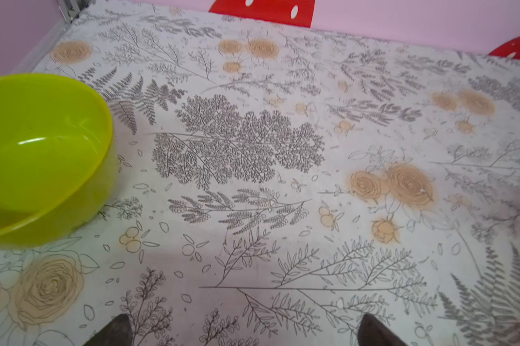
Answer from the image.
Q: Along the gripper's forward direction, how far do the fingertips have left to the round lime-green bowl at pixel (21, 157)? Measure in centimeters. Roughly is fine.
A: 10 centimeters
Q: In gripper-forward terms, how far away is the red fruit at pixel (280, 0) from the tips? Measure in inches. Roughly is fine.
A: 14 inches
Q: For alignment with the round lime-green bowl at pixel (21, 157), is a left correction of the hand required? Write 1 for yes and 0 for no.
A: 1
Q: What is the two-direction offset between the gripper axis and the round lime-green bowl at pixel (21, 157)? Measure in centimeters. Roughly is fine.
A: Left: 16 centimeters and up: 4 centimeters
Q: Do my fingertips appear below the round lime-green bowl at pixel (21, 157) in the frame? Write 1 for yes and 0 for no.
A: 1
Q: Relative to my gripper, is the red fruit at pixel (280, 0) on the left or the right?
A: Right
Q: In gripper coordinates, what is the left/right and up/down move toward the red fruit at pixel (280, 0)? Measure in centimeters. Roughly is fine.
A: Right: 5 centimeters and up: 17 centimeters
